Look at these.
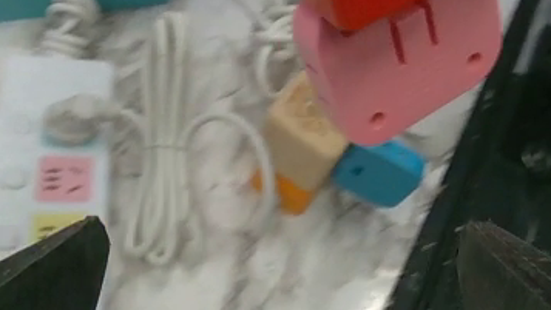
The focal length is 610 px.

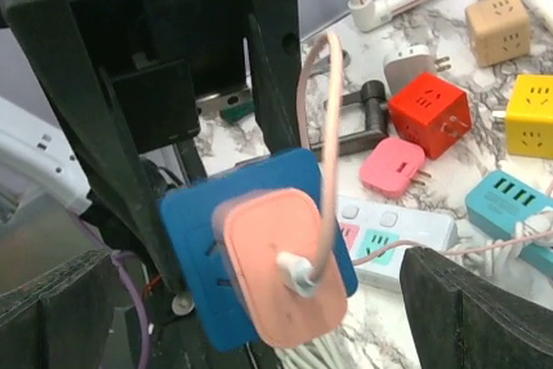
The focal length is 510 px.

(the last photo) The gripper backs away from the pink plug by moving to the left.
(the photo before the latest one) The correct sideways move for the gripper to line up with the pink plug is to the right.
